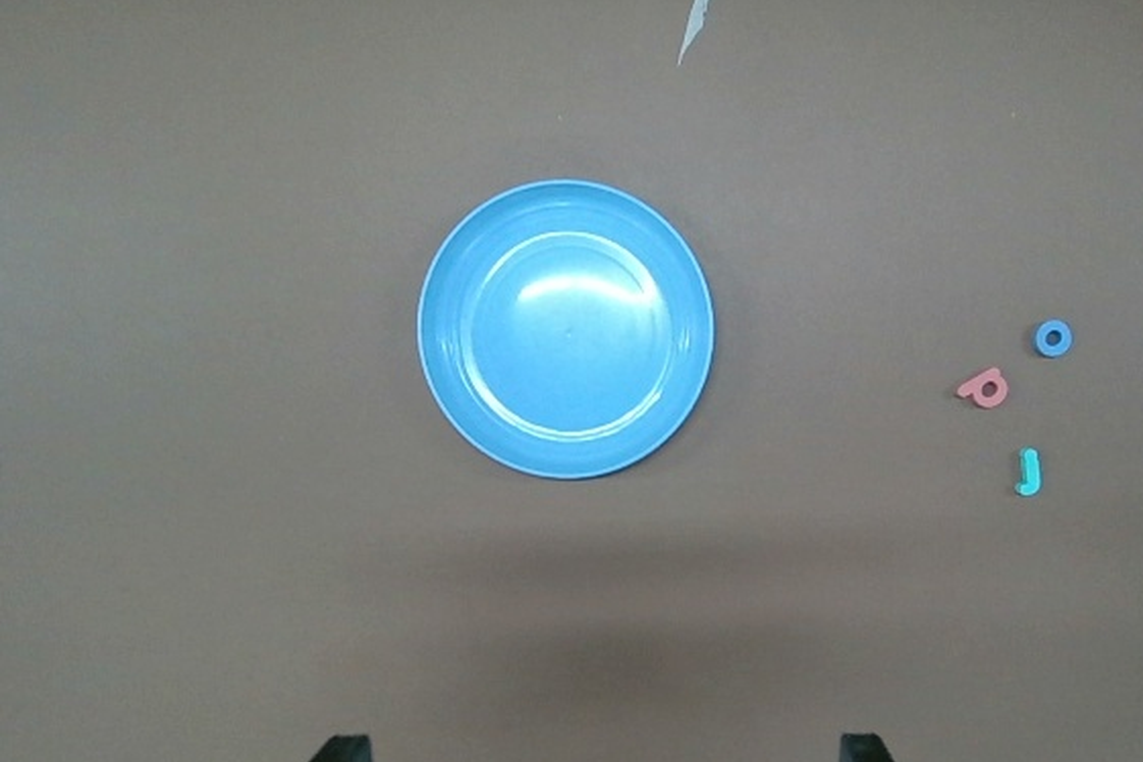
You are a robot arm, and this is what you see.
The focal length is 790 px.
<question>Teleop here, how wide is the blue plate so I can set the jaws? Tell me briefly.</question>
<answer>Around 19.8 centimeters across.</answer>
